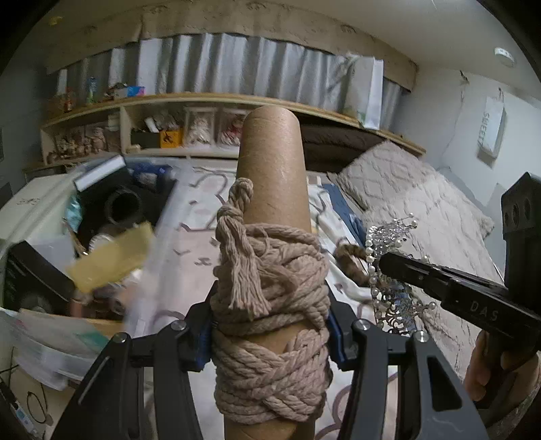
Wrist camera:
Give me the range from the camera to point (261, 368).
6.1 cm

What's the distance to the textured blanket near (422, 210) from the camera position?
50.1 cm

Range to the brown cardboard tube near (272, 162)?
10.0 cm

